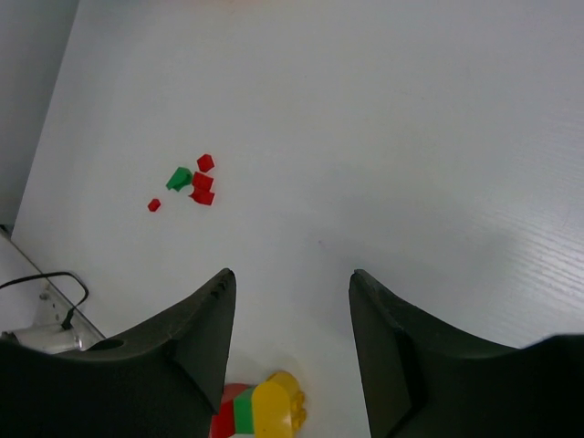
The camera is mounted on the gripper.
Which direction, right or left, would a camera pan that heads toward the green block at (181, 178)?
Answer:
Left.
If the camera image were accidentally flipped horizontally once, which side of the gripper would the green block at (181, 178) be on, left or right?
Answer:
Right.
